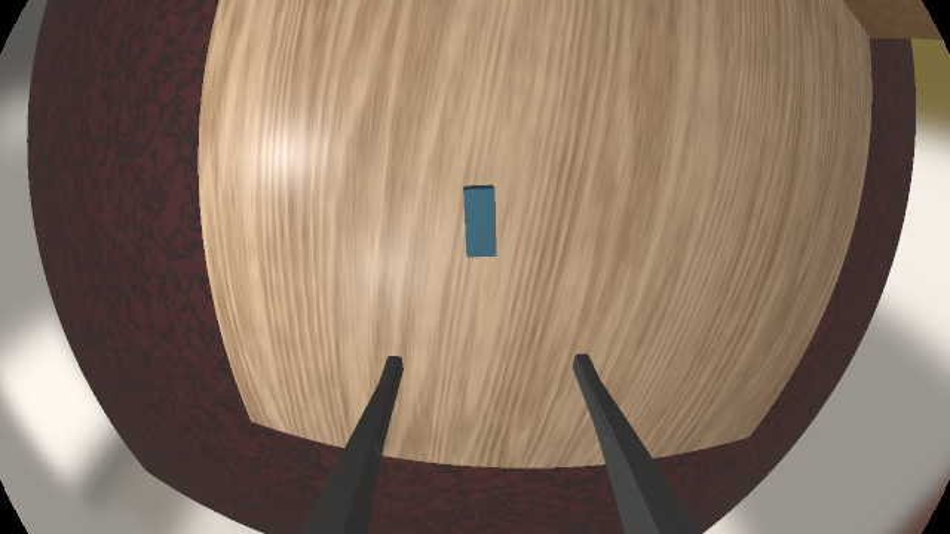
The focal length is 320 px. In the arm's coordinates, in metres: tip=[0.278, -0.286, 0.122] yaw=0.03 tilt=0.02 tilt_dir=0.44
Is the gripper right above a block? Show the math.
Block: pixel (480, 220)
Where the gripper would land: (476, 224)
Offset right in the picture ≈ 0.004 m
Offset up in the picture ≈ 0.005 m
Picture right, in the arm's axes = (cos(yaw), sin(yaw)) = (cos(0.03), sin(0.03)) = (1.000, 0.030)
Picture up, in the arm's axes = (-sin(yaw), cos(yaw)) = (-0.030, 1.000)
Move = offset right × picture right + offset up × picture up = 0.004 × (1.000, 0.030) + 0.005 × (-0.030, 1.000) = (0.004, 0.005) m
New position = tip + move = (0.278, -0.286) + (0.004, 0.005) = (0.282, -0.281) m
Length of the move = √(0.004² + 0.005²) = 0.006 m
Lined up (within 0.02 m)? 0.006 < 0.02, so yes
